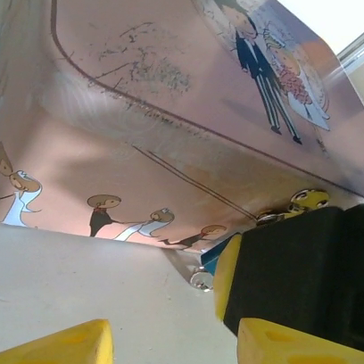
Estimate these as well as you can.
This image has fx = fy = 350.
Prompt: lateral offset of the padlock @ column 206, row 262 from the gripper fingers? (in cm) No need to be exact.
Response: I need to move sideways to line up with the padlock @ column 206, row 262, and the move is 2 cm to the right.

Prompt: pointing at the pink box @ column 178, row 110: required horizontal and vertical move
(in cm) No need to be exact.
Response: Pointing the fingers straight at the pink box @ column 178, row 110 calls for a shift of 0 cm to the right and 5 cm up.

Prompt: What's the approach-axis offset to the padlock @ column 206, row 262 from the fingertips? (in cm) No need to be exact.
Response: Ignoring sideways offset, the padlock @ column 206, row 262 is ahead of the fingertips along the gripper's pointing direction by 9 cm.

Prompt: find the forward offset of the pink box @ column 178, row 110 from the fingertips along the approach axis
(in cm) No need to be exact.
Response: The pink box @ column 178, row 110 lies ahead of the gripper tips, along the gripper axis, by 5 cm.

